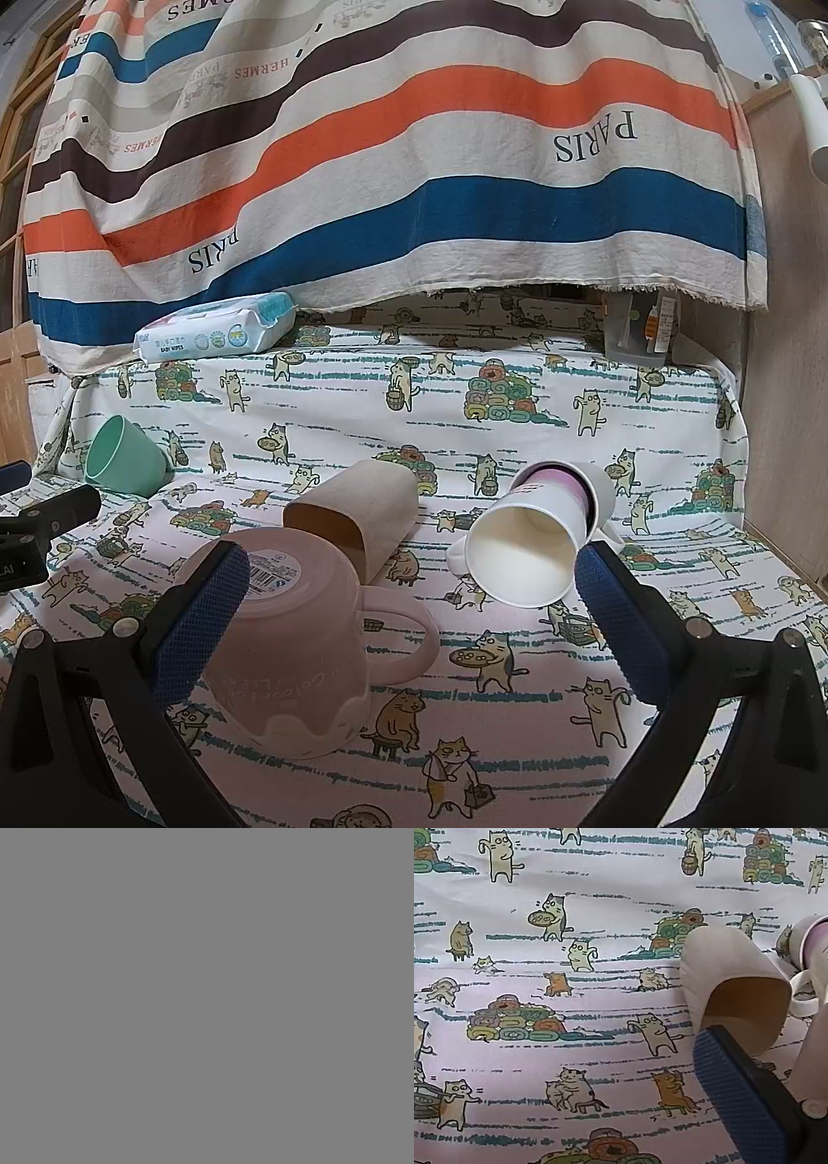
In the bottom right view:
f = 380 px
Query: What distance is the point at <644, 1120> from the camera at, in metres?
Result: 0.228
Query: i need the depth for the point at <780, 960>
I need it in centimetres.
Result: 45.1
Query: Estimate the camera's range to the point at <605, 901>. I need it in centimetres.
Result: 37.7
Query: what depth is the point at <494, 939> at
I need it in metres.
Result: 0.367
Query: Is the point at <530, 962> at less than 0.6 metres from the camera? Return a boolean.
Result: true
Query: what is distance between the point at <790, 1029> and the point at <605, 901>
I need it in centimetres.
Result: 22.0
